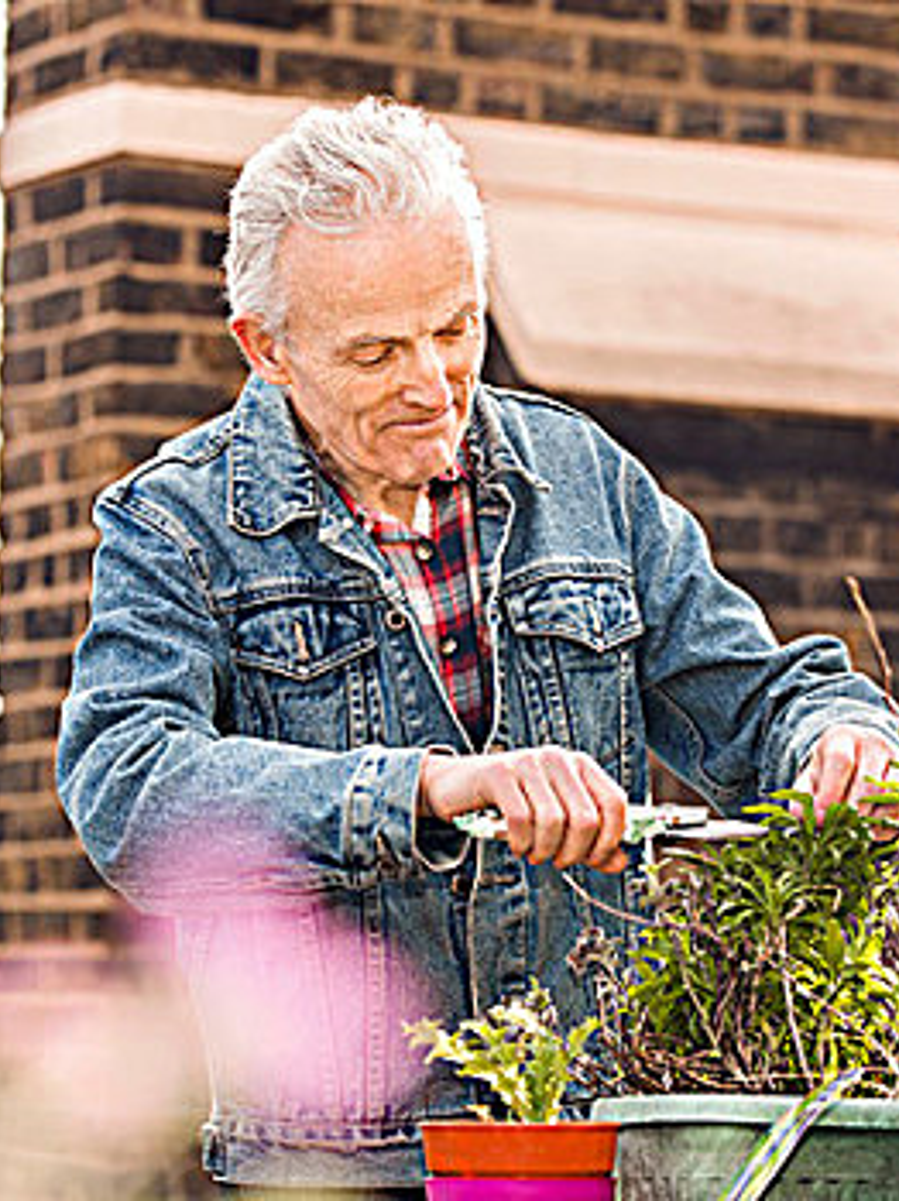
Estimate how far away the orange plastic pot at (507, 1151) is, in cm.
250.4
